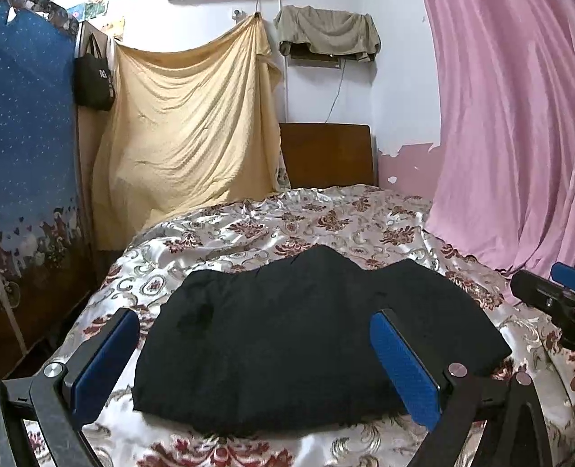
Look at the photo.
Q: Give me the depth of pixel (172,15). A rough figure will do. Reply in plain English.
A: 62 in from the camera.
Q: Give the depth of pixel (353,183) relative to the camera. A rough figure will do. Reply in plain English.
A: I'd estimate 81 in.
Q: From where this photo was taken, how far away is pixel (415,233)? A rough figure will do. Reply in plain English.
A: Estimated at 36 in.
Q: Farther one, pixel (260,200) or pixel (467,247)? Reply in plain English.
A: pixel (260,200)
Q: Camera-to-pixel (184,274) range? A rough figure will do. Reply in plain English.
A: Looks like 26 in.
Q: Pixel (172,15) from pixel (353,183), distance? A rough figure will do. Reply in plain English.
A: Roughly 79 in in a straight line.
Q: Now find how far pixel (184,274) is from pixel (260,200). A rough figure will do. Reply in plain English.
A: 45 in or so.
